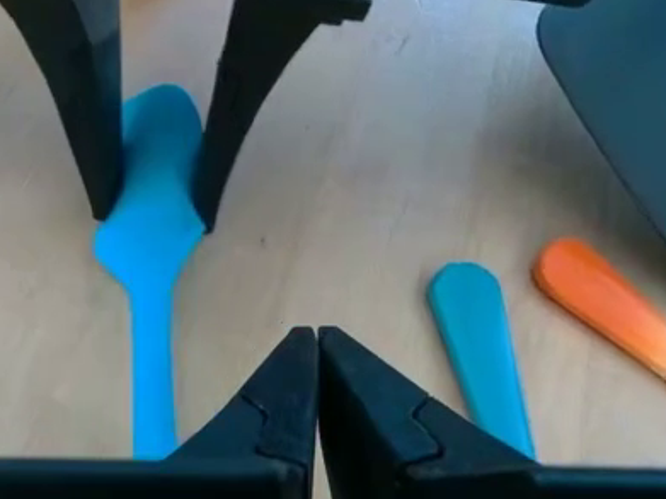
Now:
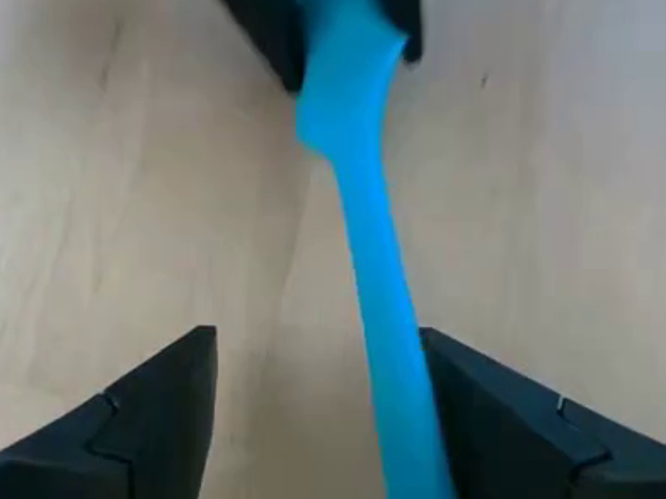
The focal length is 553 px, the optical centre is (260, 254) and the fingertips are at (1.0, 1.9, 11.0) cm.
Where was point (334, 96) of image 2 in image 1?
[139, 241]
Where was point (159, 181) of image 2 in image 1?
out of view
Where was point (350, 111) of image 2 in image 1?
[151, 260]
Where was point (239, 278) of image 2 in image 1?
[25, 359]
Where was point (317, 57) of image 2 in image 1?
[129, 201]
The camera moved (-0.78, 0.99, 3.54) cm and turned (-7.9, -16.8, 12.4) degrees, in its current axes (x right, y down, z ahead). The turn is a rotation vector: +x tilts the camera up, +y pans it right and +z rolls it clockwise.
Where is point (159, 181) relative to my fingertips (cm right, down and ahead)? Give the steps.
Match in image 1: out of view, so can't triangulate
Depth by eye: about 14.5 cm
Right of the camera = (x - centre x) * depth / focal length = (159 - 260) * 14.5 / 553 = -2.6 cm
Down from the camera = (y - centre y) * depth / focal length = (181 - 254) * 14.5 / 553 = -1.9 cm
From the fingertips = (right, down, depth) - fingertips = (-2.6, -1.9, 14.5) - (1.0, 1.9, 11.0) = (-3.6, -3.8, 3.5) cm
Between the fingers? no
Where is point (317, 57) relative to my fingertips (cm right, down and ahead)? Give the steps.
Match in image 1: (129, 201)
Lens distortion: small
With the camera's turn undone = (129, 201) rotated by (7.9, 16.8, -12.4) degrees = (275, 137)
Shift in y = 137 - 57 = 80 px
Pixels from centre = 137 - 254 = -117 px
Depth = (focal length * move down - pixels from centre * move ahead) / shift = (553 * 0.99 - (-117) * 3.54) / 80 = (547.47 - (-414.18)) / 80 = 961.65 / 80 = 12.0 cm
Right of the camera = (x - centre x) * depth / focal length = (317 - 260) * 12.0 / 553 = 1.2 cm
Down from the camera = (y - centre y) * depth / focal length = (57 - 254) * 12.0 / 553 = -4.3 cm
From the fingertips = (right, down, depth) - fingertips = (1.2, -4.3, 12.0) - (1.0, 1.9, 11.0) = (0.2, -6.2, 1.0) cm
Between the fingers? no
